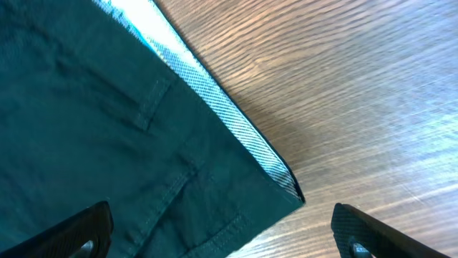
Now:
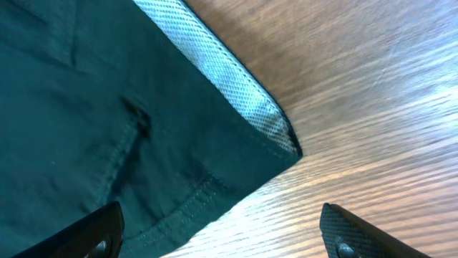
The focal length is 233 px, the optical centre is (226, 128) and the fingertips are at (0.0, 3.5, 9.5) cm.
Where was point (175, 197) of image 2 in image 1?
[208, 230]
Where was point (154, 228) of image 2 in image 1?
[185, 257]
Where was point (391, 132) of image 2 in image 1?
[361, 193]
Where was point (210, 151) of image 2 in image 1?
[242, 196]
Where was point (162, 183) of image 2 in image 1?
[198, 218]
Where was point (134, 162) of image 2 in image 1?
[176, 202]
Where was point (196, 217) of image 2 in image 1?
[224, 247]
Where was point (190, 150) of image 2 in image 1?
[227, 194]
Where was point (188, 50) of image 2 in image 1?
[229, 128]
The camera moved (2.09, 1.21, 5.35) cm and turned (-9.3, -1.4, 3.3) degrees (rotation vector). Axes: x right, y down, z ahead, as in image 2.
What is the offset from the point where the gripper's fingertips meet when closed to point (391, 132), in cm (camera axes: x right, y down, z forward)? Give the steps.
In image 1: (361, 193)
Lens distortion: small
Corrected for the turn = (361, 193) rotated by (9.3, 1.4, -3.3) degrees = (367, 147)
Shift in x = 367 − 391 = -24 px
Pixels from centre = 367 − 226 = 141 px
Depth = (focal length × move right − pixels from centre × move ahead) / shift = (233 × 2.09 − 141 × 5.35) / (-24) = (486.97 − 754.35) / (-24) = -267.38 / (-24) = 11.1 cm
Right of the camera = (x − centre x) × depth / focal length = (391 − 226) × 11.1 / 233 = 7.9 cm
Down from the camera = (y − centre y) × depth / focal length = (132 − 128) × 11.1 / 233 = 0.2 cm
Offset = (right, down, depth) − fingertips = (7.9, 0.2, 11.1) − (0.0, 3.5, 9.5) = (7.9, -3.3, 1.6) cm
Would closing now pinch that exact spot? no
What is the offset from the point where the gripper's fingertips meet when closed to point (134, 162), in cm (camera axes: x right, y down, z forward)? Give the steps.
In image 1: (176, 202)
Lens distortion: small
Corrected for the turn = (176, 202) rotated by (9.3, 1.4, -3.3) degrees = (187, 164)
Shift in x = 187 − 134 = 53 px
Pixels from centre = 187 − 226 = -39 px
Depth = (focal length × move right − pixels from centre × move ahead) / shift = (233 × 2.09 − (-39) × 5.35) / 53 = (486.97 − (-208.65)) / 53 = 695.62 / 53 = 13.1 cm
Right of the camera = (x − centre x) × depth / focal length = (134 − 226) × 13.1 / 233 = -5.2 cm
Down from the camera = (y − centre y) × depth / focal length = (162 − 128) × 13.1 / 233 = 1.9 cm
Offset = (right, down, depth) − fingertips = (-5.2, 1.9, 13.1) − (0.0, 3.5, 9.5) = (-5.2, -1.6, 3.6) cm
Would closing now pinch that exact spot? no
